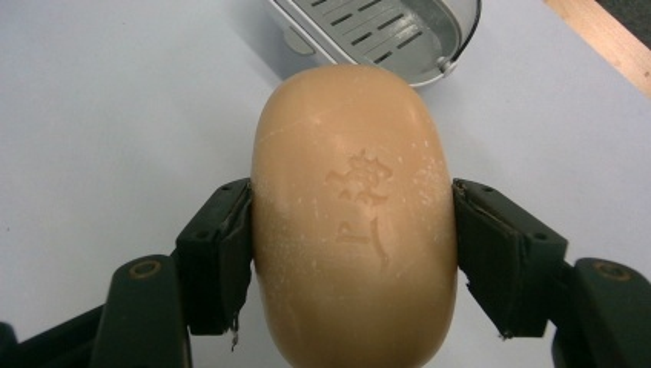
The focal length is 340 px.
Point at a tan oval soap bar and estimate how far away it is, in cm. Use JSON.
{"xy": [355, 246], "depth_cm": 7.5}
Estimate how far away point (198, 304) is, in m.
0.07
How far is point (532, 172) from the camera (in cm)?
21.7
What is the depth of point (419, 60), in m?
0.18
